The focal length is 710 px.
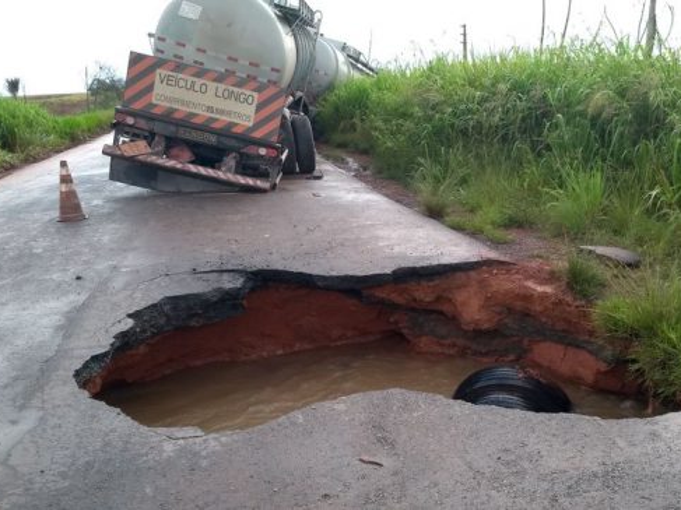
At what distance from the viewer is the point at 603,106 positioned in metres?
6.81

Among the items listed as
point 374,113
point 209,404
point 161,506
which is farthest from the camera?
point 374,113

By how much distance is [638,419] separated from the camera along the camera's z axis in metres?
3.05

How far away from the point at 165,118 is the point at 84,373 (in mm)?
5225

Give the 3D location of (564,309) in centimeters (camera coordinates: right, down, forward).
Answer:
(142, 35, 443)

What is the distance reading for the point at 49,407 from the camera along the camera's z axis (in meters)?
3.20

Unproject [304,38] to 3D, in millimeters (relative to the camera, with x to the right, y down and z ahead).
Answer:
(-539, -3241, 10646)

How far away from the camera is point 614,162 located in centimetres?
655

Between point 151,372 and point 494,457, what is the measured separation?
2.59 meters

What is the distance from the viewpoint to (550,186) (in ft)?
22.8

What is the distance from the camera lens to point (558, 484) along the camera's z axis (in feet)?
8.27

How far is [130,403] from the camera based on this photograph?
4272mm

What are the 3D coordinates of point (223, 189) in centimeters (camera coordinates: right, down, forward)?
(-146, -82, 891)

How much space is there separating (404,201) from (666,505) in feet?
20.2

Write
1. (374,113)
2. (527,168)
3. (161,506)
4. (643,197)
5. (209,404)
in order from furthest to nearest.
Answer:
(374,113), (527,168), (643,197), (209,404), (161,506)

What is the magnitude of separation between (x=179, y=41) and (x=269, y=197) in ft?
7.60

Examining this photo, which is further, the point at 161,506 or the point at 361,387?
the point at 361,387

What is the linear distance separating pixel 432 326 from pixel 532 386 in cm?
137

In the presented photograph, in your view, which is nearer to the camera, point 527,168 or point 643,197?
point 643,197

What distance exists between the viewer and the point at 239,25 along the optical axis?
873cm

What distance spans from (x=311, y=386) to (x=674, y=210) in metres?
3.25

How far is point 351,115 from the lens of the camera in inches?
542

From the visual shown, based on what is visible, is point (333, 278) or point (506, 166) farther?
point (506, 166)
